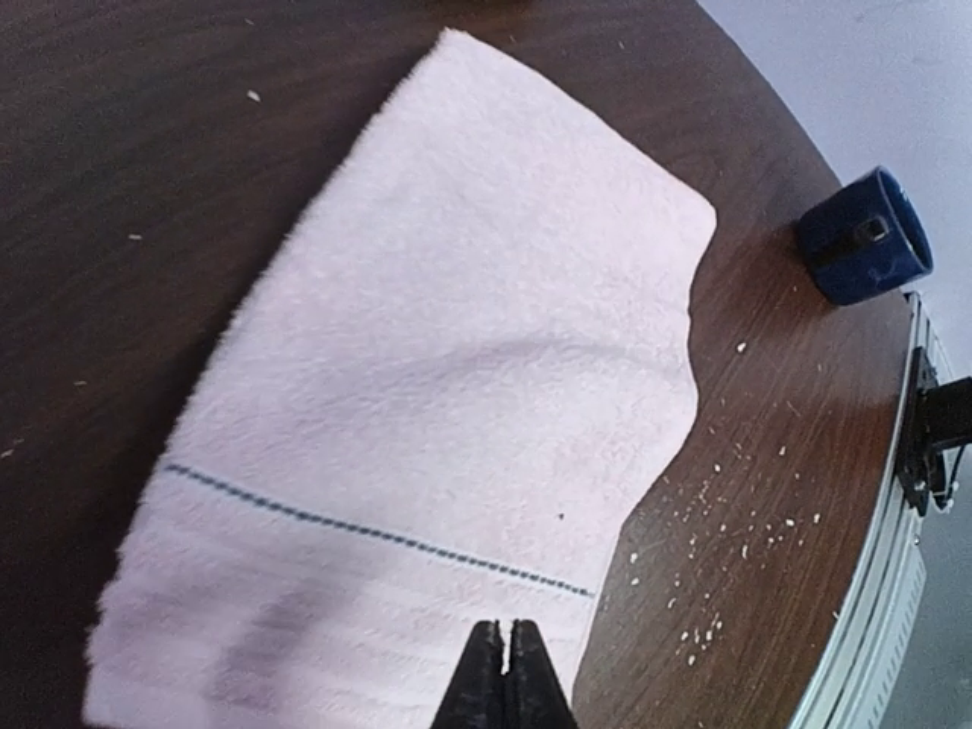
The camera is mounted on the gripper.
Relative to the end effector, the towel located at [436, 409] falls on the left.
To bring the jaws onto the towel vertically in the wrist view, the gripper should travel 1.8 centimeters up.
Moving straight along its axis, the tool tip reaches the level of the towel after 6.9 centimeters.
